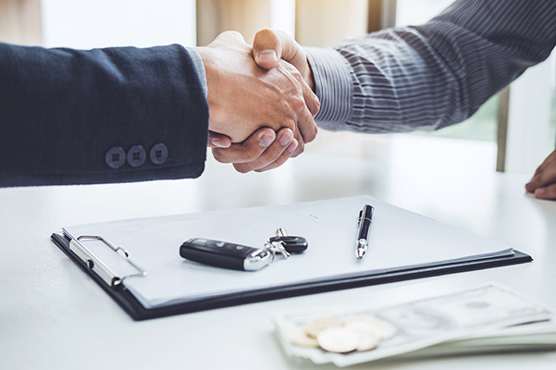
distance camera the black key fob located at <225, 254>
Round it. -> 62 cm
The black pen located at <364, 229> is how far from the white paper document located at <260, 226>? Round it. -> 9 cm
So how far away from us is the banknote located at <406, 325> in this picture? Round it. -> 53 cm
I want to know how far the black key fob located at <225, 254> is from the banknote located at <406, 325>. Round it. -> 15 cm
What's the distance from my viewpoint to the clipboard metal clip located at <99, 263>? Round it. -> 63 cm
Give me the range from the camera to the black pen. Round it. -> 70 cm
